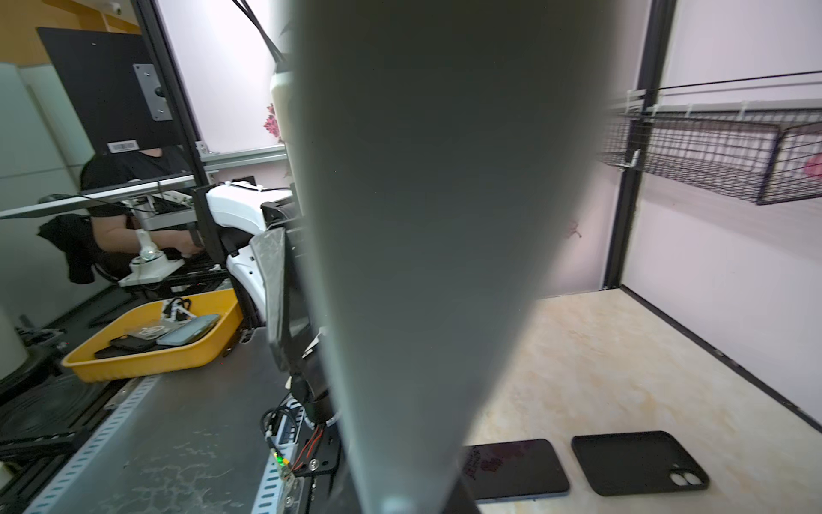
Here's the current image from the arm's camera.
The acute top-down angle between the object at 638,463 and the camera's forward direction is 89 deg.
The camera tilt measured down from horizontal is 25 deg.
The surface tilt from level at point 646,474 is 1 deg.
